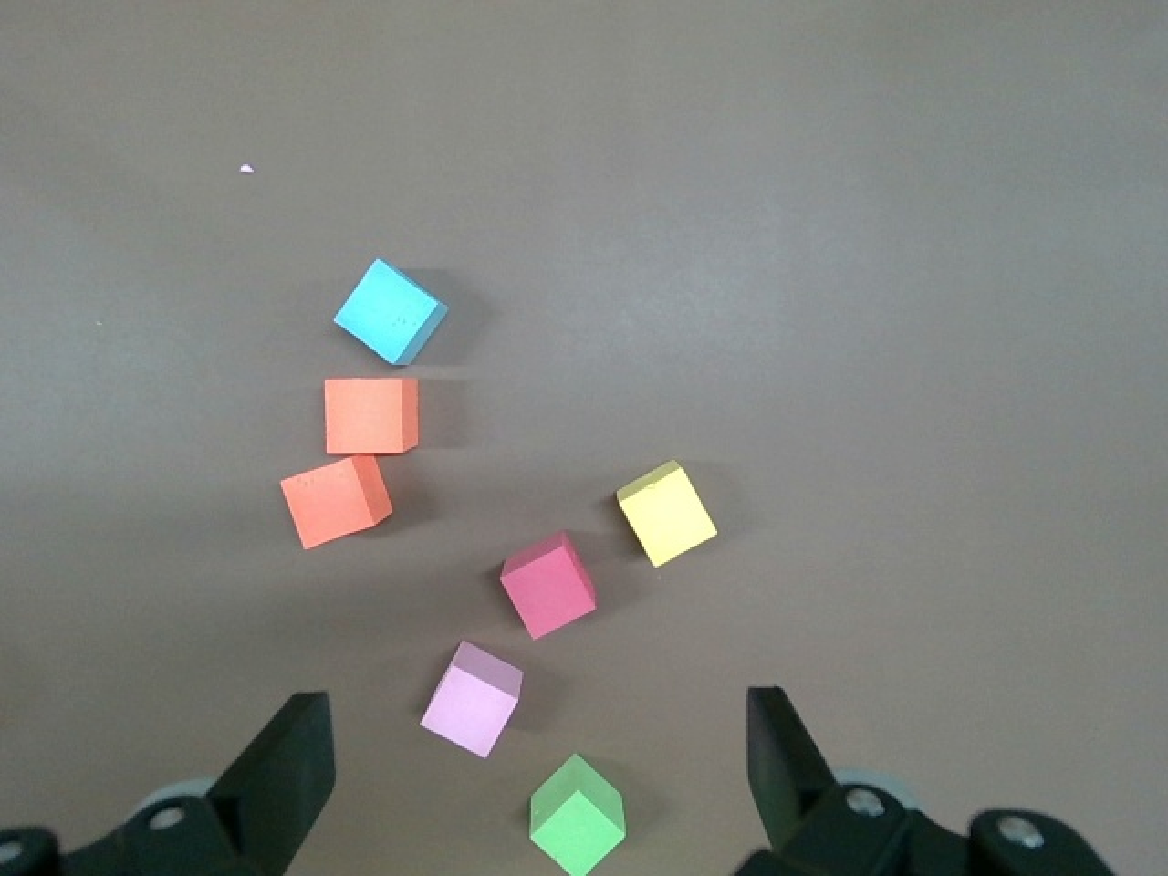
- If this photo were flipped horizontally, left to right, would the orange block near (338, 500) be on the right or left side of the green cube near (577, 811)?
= right
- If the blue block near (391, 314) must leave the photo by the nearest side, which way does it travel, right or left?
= left
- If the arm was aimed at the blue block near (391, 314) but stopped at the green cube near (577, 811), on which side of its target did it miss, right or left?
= right
